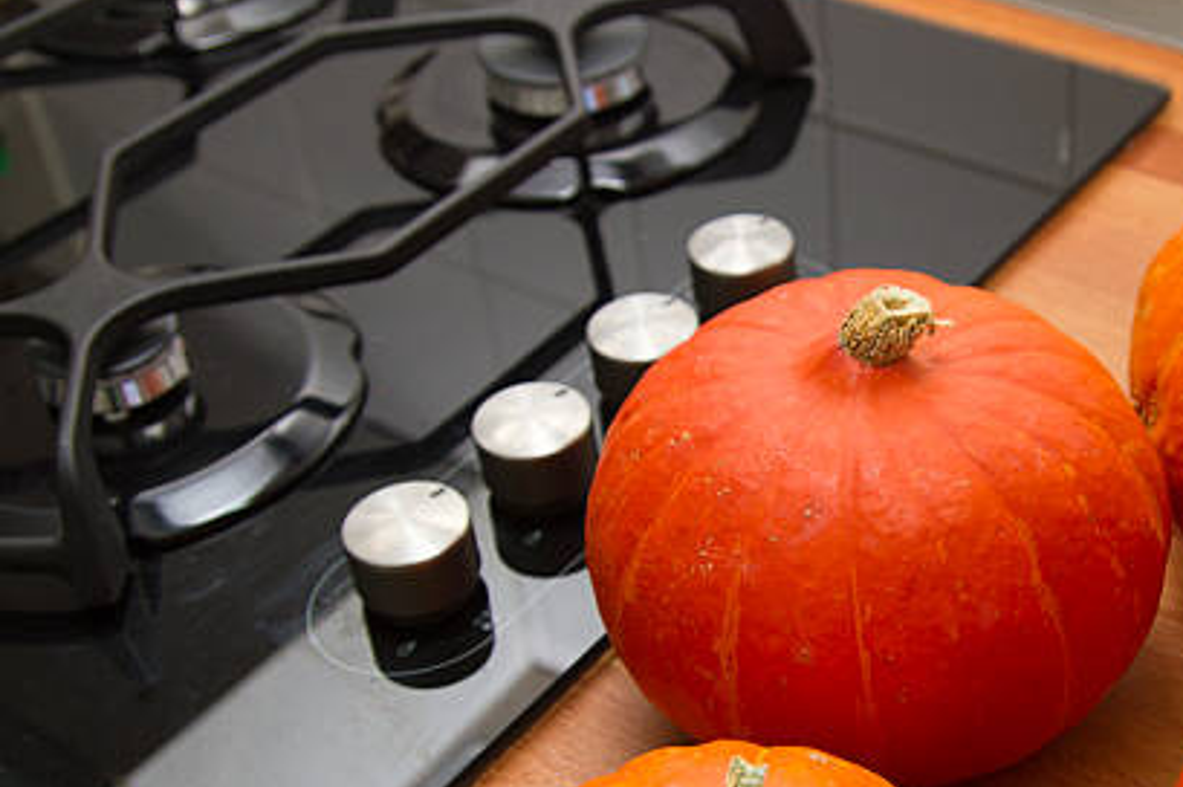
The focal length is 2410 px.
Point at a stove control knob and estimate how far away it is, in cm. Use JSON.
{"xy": [412, 551], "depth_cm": 73.4}
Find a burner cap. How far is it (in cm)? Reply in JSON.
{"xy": [539, 70], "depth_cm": 95.3}
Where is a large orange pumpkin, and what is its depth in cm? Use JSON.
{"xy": [880, 525], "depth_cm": 65.2}
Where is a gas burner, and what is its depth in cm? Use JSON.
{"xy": [614, 108], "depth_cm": 97.1}
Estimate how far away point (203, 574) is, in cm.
76.8
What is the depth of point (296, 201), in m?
0.939
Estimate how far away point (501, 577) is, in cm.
76.6
